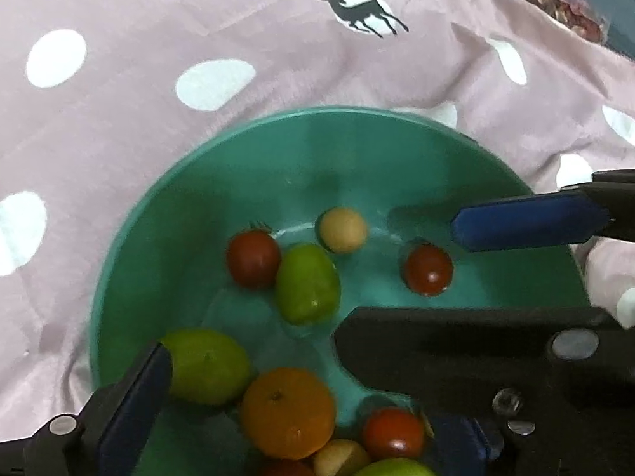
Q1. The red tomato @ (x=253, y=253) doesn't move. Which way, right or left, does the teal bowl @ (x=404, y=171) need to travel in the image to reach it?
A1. left

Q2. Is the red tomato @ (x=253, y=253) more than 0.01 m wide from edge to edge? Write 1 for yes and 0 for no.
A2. 1

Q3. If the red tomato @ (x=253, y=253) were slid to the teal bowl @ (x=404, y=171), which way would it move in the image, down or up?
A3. up

